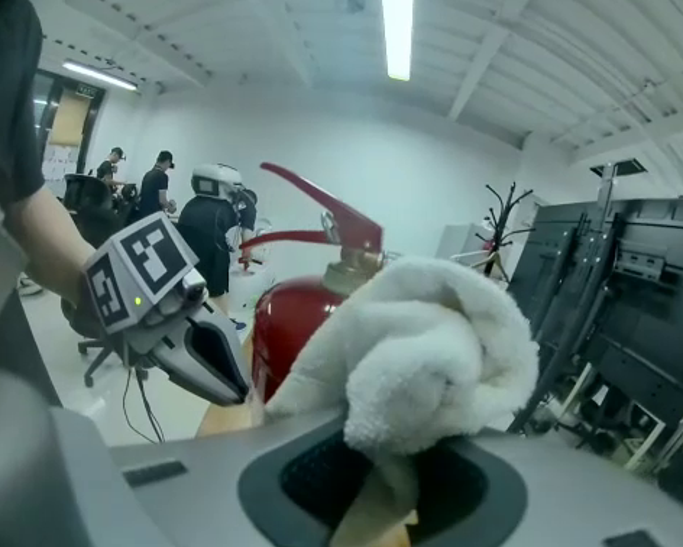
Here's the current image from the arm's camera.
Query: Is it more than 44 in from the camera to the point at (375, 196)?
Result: yes
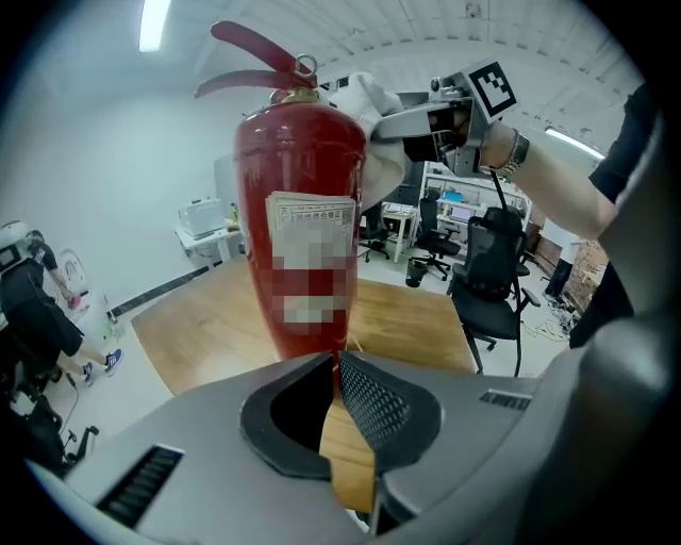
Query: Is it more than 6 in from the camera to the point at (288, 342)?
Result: yes
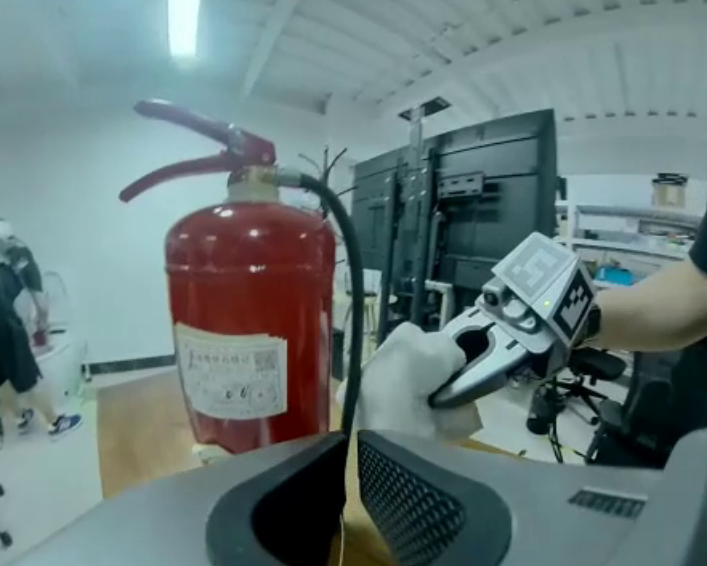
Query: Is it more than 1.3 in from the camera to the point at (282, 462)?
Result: yes
